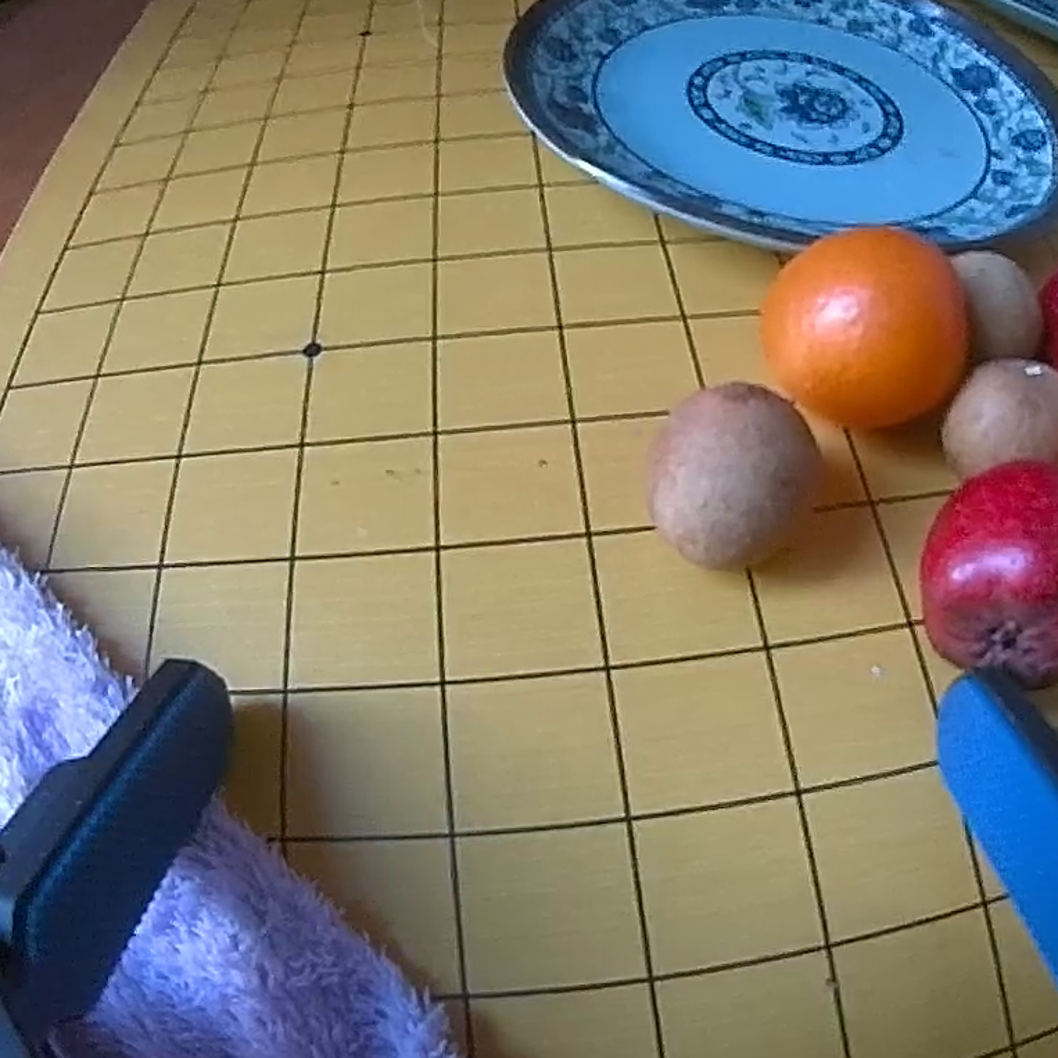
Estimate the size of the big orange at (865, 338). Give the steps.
Actual size: about 3.2 cm
Endpoints: (852, 229), (877, 427)
Size in pixels = sqrt((877 - 852)^2 + (427 - 229)^2) = 200 px
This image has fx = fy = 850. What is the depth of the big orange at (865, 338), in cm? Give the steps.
Depth = focal length * actual size / size in pixels = 850 * 3.2 / 200 = 13.6 cm
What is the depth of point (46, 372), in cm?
15.3
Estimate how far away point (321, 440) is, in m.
0.143
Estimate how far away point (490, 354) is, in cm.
15.4
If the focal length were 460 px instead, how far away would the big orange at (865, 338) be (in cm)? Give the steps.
Depth = focal length * actual size / size in pixels = 460 * 3.2 / 200 = 7.4 cm
